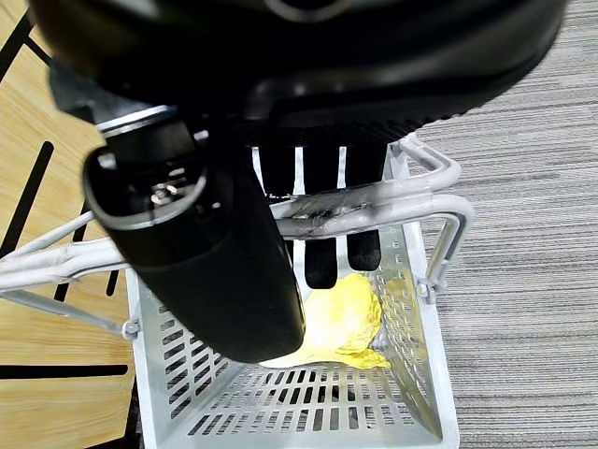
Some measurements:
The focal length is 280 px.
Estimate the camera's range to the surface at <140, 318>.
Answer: 0.272 m
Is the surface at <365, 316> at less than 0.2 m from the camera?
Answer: Nope
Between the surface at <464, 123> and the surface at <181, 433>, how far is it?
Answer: 0.892 m
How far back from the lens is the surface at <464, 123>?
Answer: 0.758 m
